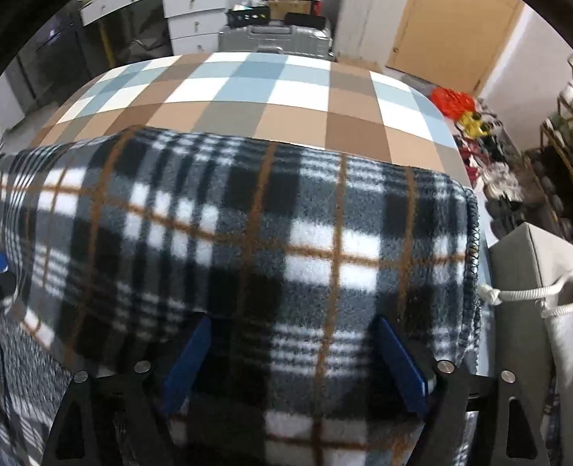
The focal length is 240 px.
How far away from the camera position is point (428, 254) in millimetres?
81

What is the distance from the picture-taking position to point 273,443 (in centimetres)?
6.8

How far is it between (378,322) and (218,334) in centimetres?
6.0

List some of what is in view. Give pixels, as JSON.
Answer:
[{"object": "grey fabric bin", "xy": [531, 276]}]

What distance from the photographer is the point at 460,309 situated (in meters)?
0.074

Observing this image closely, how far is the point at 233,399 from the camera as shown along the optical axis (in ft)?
0.245

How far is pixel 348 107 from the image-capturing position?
218 mm

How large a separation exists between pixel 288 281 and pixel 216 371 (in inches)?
1.79

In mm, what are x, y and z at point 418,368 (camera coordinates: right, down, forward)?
(41, 41, 59)

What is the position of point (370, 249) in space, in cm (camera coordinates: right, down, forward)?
(3.1, 0.6, 8.5)

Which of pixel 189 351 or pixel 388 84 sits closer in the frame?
pixel 189 351

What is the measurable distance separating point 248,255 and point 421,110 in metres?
0.289

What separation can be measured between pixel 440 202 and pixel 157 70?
382mm

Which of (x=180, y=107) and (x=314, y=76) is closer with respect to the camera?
(x=180, y=107)

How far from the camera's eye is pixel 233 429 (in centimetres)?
6.9

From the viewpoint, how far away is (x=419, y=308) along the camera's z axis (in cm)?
7.9

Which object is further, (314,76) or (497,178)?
(497,178)

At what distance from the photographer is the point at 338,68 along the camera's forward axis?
27.3 cm
